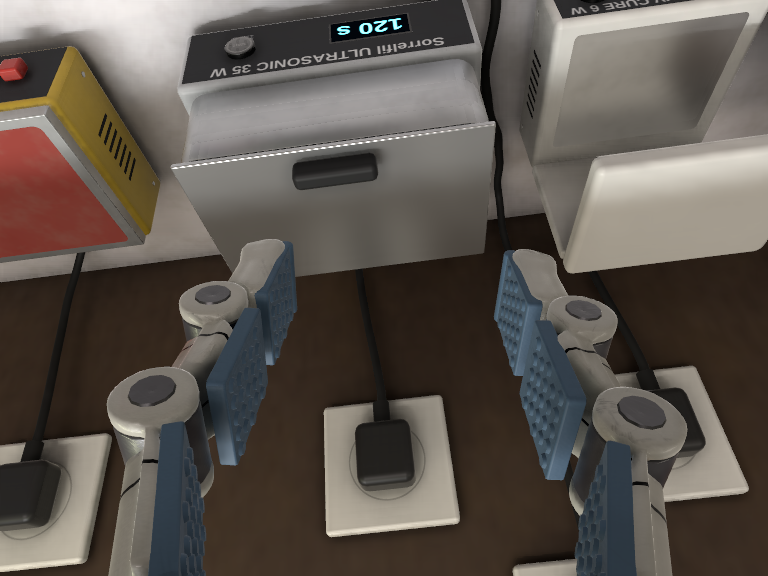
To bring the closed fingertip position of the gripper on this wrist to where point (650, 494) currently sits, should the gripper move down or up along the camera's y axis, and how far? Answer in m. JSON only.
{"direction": "down", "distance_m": 0.027}

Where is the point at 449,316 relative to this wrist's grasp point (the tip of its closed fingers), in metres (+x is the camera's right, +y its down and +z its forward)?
(0.048, 0.016, 0.278)

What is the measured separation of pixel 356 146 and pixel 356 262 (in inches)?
3.52

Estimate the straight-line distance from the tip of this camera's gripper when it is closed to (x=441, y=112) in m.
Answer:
0.144

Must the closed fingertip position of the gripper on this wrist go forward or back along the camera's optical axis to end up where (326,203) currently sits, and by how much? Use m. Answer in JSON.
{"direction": "forward", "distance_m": 0.138}

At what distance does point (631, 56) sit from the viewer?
293 mm

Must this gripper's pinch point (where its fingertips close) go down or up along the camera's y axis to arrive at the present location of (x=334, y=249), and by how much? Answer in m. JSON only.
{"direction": "up", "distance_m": 0.028}

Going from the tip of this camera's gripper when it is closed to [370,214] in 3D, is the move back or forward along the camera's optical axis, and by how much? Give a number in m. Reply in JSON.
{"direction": "forward", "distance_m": 0.147}

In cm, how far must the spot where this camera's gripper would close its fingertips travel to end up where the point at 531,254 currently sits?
3.9

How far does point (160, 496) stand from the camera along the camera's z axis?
0.250ft

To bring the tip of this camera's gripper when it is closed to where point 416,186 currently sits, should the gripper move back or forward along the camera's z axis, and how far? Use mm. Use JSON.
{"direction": "forward", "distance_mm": 133}

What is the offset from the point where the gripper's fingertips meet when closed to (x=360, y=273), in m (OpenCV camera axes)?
(-0.022, -0.017, 0.283)

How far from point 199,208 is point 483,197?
0.482 ft

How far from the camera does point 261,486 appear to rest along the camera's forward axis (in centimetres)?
36.1

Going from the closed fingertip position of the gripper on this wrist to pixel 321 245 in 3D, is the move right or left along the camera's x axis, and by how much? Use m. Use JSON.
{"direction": "left", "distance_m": 0.039}

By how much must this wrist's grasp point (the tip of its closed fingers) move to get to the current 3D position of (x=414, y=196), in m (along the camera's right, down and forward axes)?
(0.013, -0.053, 0.139)

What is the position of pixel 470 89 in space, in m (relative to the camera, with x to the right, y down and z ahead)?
(0.042, -0.096, 0.261)

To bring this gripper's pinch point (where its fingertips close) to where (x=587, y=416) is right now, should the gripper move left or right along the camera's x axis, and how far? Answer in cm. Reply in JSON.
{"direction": "right", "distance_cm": 3.7}

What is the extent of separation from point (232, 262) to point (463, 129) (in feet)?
0.501

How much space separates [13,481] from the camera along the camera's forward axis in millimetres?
346
